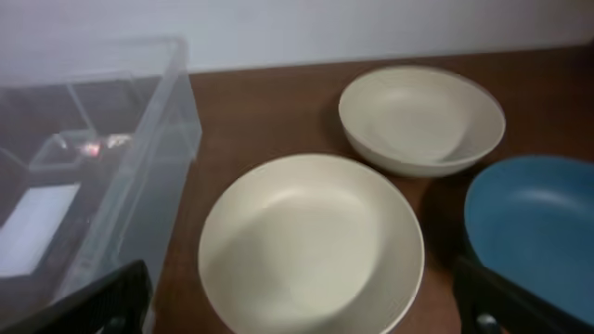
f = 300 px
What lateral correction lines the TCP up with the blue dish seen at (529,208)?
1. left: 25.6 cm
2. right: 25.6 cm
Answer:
2. right: 25.6 cm
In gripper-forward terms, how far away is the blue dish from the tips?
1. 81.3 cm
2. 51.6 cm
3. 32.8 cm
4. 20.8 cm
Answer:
4. 20.8 cm
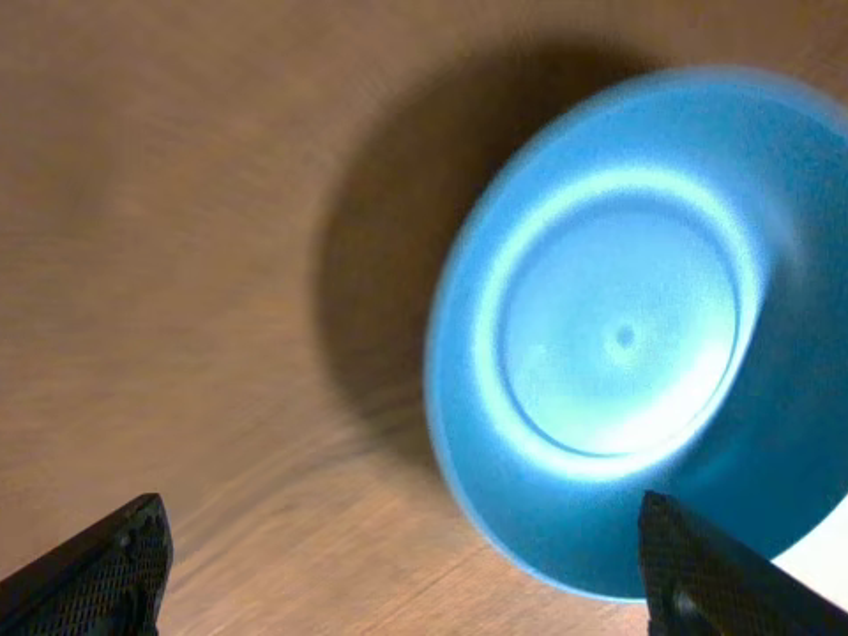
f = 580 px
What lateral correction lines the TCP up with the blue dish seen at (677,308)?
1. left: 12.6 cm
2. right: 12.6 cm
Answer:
2. right: 12.6 cm
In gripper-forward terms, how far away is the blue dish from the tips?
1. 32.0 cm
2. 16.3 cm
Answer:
2. 16.3 cm
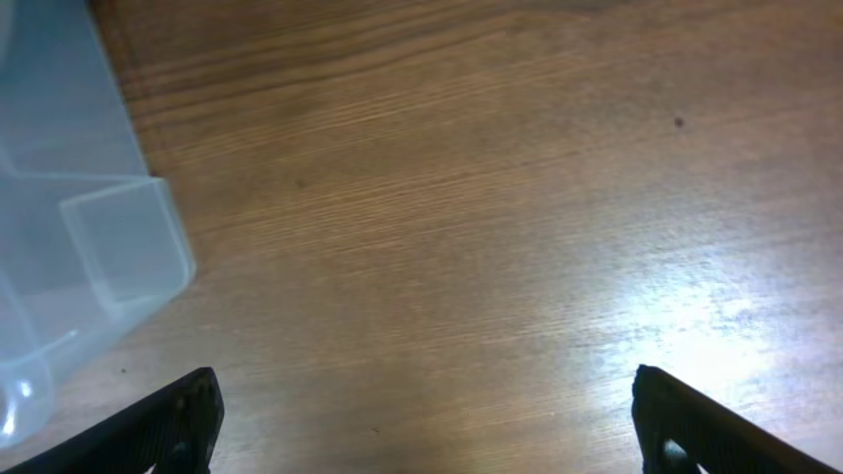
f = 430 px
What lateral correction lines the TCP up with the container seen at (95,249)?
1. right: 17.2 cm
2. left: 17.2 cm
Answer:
2. left: 17.2 cm
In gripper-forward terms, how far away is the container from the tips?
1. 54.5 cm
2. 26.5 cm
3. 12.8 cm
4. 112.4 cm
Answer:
3. 12.8 cm
